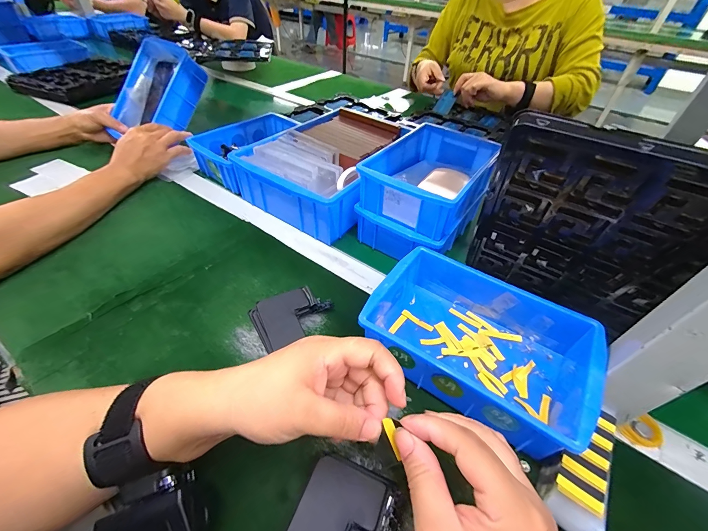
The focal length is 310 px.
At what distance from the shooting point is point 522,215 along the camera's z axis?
0.302 metres

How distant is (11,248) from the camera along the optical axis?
375 millimetres

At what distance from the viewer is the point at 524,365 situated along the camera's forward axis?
0.318 m

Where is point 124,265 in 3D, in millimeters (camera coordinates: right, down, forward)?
(-302, 0, 410)

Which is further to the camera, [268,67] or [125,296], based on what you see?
[268,67]

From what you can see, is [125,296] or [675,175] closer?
[675,175]

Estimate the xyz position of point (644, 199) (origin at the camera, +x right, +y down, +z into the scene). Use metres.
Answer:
(0.214, -0.048, 0.229)

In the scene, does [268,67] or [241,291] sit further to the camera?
[268,67]

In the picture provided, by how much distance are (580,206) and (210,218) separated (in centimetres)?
48.4

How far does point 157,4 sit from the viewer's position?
134.1cm

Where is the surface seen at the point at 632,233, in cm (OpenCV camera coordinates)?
(22.6, -2.6, 25.2)

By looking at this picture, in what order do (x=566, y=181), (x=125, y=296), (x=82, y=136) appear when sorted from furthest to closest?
1. (x=82, y=136)
2. (x=125, y=296)
3. (x=566, y=181)

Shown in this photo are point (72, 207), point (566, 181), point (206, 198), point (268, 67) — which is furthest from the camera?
point (268, 67)

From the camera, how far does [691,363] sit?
8.43 inches

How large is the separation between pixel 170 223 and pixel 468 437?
1.636 feet

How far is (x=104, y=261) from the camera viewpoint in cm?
41.5

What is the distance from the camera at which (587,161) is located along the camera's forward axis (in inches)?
9.05

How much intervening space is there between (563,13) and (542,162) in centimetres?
85.0

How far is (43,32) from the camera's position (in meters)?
1.276

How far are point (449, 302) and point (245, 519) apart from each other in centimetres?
28.6

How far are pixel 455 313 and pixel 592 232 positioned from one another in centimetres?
15.6

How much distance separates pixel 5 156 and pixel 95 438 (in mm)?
730

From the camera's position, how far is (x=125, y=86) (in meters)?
0.619
